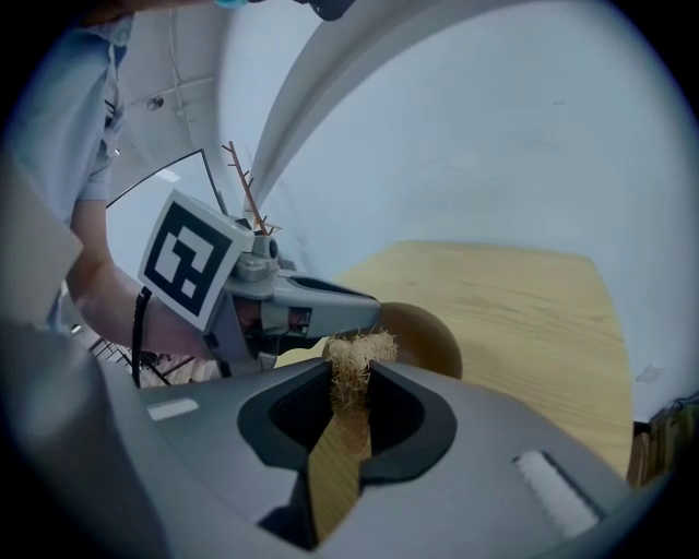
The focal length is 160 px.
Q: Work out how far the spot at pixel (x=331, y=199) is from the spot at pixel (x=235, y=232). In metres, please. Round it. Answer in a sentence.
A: As the crow flies, the spot at pixel (x=331, y=199) to the spot at pixel (x=235, y=232) is 0.77 metres.
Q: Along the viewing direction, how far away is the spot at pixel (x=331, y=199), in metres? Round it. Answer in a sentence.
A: In camera coordinates, the spot at pixel (x=331, y=199) has a depth of 0.75 metres.
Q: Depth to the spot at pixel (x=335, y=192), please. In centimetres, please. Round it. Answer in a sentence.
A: Measured from the camera, the spot at pixel (x=335, y=192) is 71 centimetres away.
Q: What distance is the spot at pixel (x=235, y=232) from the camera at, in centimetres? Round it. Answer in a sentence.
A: In this image, the depth of the spot at pixel (x=235, y=232) is roughly 8 centimetres.
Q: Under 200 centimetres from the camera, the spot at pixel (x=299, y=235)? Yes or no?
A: yes
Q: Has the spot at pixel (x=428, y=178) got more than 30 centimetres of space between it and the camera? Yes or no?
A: yes
